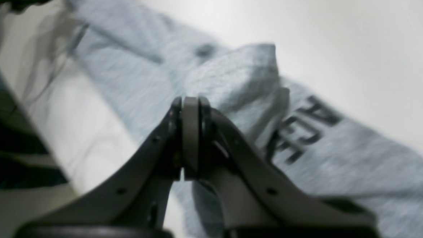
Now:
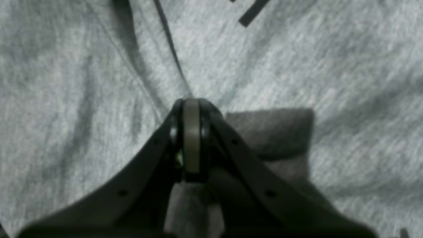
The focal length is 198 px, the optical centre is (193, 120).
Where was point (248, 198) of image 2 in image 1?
on the gripper
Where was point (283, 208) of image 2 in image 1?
on the gripper
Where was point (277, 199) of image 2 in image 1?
on the gripper
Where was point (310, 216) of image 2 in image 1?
on the gripper
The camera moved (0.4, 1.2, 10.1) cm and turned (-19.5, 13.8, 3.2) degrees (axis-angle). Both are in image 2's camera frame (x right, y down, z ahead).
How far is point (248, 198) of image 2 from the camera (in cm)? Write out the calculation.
Match in image 1: it moves with the camera, so can't triangulate
Depth ≈ 6.2 cm
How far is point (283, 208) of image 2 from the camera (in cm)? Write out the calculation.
Match in image 1: it moves with the camera, so can't triangulate
Depth ≈ 5.4 cm
